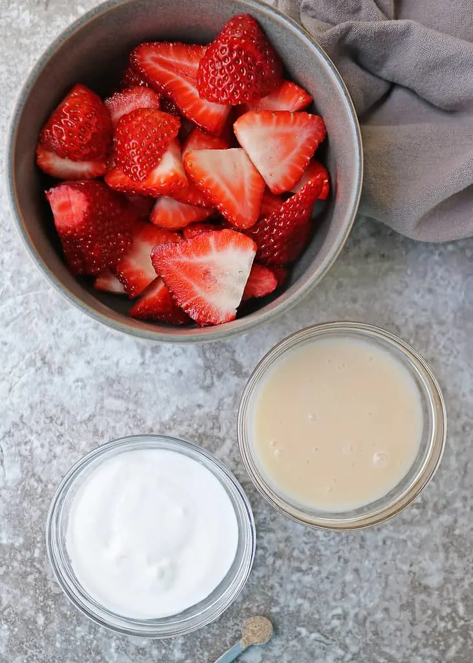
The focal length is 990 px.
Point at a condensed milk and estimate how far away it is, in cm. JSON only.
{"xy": [335, 423], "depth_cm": 43.9}
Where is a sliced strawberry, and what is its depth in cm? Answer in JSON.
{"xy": [206, 274], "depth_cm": 40.0}
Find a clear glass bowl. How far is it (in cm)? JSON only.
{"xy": [189, 614], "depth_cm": 45.4}
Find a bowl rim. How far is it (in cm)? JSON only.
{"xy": [373, 507], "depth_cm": 44.6}
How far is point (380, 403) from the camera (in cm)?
44.0
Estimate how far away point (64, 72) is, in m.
0.39
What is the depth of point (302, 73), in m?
0.40
